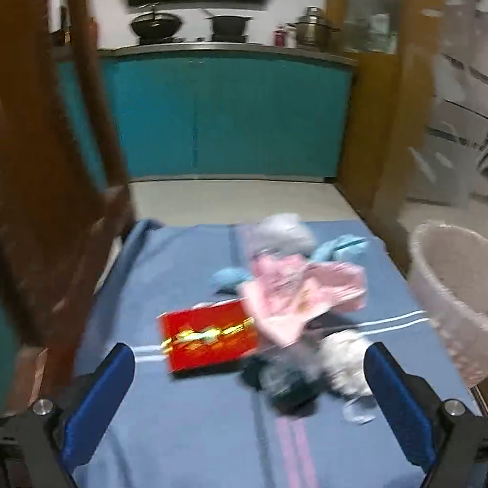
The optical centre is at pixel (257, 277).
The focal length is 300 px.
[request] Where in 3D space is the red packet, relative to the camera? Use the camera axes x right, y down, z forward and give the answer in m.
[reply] [-0.032, 0.063, 0.266]
